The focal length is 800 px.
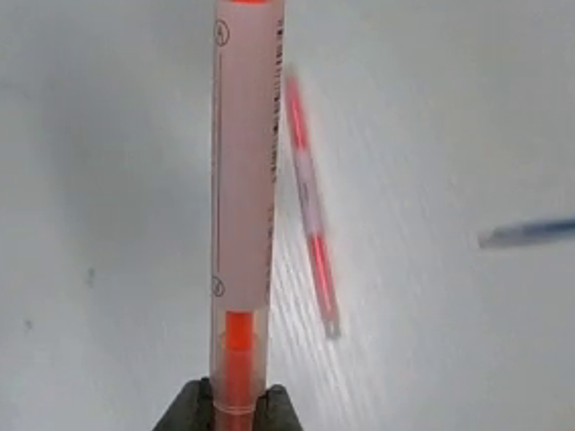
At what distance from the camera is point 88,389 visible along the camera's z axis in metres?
0.404

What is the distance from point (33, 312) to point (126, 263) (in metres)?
0.056

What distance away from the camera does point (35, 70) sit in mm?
464

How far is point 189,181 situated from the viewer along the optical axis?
17.21 inches

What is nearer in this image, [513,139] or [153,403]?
[153,403]

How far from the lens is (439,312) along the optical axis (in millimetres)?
408

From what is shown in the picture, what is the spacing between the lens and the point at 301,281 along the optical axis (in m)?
0.416

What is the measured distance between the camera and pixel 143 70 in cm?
46.0

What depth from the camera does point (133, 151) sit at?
0.444 m

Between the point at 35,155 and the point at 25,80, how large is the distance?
0.047 m

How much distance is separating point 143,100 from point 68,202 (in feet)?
0.233

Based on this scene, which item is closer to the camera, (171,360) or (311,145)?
(171,360)

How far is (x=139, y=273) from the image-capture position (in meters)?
0.422

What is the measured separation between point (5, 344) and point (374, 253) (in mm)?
201

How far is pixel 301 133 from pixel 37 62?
0.522 feet

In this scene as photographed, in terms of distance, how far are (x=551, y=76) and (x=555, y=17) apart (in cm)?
3.6

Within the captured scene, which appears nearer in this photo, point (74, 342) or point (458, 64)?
point (74, 342)

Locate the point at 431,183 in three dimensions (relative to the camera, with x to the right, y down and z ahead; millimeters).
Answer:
(76, -16, 430)

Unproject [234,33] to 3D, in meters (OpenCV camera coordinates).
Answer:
(-0.007, -0.023, 0.106)

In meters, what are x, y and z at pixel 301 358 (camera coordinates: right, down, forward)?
(0.007, 0.073, 0.404)

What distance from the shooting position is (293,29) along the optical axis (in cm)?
46.3
